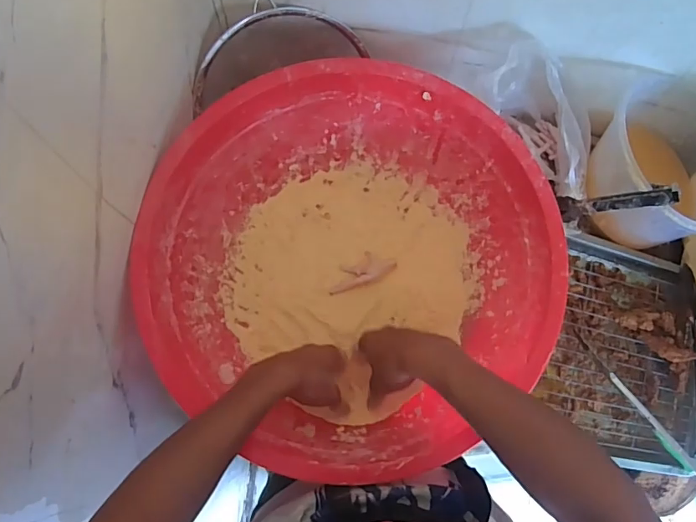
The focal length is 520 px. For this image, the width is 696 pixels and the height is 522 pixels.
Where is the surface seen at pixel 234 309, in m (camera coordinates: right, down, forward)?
(-0.142, 0.061, 0.632)

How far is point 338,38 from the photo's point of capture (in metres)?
0.612

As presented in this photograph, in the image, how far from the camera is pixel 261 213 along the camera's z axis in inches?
26.07

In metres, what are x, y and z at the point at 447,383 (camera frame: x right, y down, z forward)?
(0.087, 0.107, 0.436)

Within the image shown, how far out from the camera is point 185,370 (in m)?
0.487

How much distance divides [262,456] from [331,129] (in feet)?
1.300

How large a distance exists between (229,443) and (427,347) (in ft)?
0.641

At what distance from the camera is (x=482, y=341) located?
1.928 ft

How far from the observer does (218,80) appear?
60.9 centimetres

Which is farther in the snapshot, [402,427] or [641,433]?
[641,433]

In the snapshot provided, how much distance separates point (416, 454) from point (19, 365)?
1.166ft

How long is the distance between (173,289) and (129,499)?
263mm

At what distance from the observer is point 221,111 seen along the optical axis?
52.8 cm

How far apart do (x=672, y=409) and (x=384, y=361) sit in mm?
456

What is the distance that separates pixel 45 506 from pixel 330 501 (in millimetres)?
258

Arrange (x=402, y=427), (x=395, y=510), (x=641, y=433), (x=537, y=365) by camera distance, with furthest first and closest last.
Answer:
(x=641, y=433)
(x=402, y=427)
(x=537, y=365)
(x=395, y=510)

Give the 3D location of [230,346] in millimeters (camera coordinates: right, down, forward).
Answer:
(-141, 102, 604)

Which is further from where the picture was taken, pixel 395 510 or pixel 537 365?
pixel 537 365

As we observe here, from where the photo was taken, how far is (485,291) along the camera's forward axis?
61.7 cm

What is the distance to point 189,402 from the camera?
1.540 feet

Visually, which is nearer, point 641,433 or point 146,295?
point 146,295

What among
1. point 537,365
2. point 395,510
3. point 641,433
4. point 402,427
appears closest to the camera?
point 395,510

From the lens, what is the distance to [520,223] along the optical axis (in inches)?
21.83
